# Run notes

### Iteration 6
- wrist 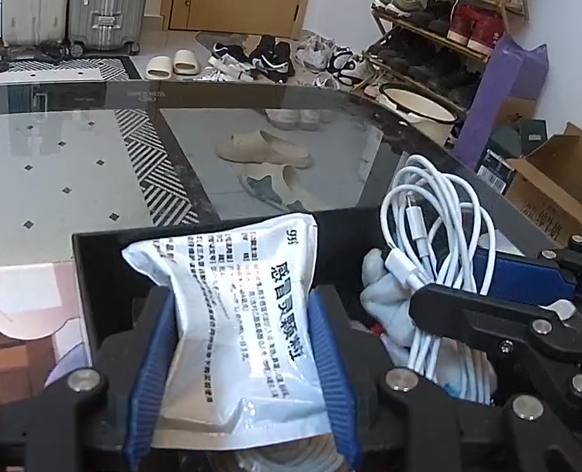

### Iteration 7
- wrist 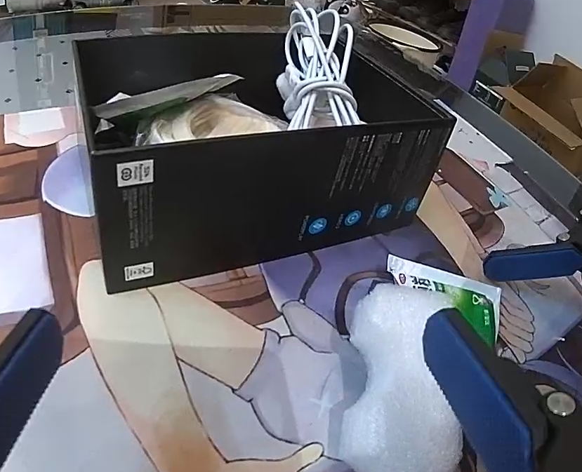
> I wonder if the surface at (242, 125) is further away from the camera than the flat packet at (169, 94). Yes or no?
yes
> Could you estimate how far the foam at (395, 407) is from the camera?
around 13.8 centimeters
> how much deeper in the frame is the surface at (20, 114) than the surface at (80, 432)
around 13.1 centimeters
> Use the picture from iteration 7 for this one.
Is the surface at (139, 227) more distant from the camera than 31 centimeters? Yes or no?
no
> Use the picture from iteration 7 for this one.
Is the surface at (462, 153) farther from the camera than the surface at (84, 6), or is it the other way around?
the surface at (84, 6)
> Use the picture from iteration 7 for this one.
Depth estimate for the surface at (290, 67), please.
around 24.3 centimeters
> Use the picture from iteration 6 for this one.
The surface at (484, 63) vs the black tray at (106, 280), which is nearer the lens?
the black tray at (106, 280)
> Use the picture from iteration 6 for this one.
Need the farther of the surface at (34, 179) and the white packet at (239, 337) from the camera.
the surface at (34, 179)
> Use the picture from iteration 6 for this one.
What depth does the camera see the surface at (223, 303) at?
around 12.5 centimeters
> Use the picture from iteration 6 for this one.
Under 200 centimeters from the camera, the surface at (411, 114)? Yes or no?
yes
